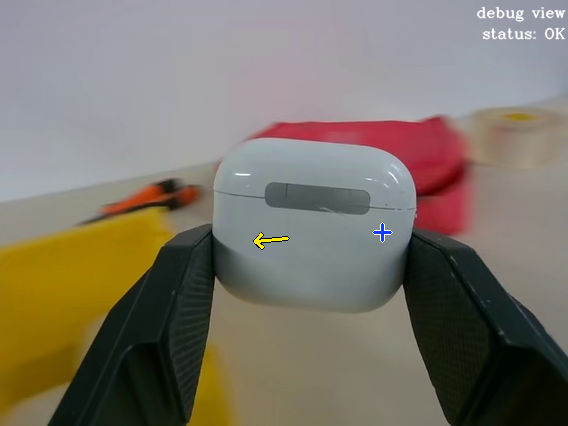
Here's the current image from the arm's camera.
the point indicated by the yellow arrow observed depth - 0.088 meters.
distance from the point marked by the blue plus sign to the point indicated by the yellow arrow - 0.031 meters.
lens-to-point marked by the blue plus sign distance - 0.085 meters.
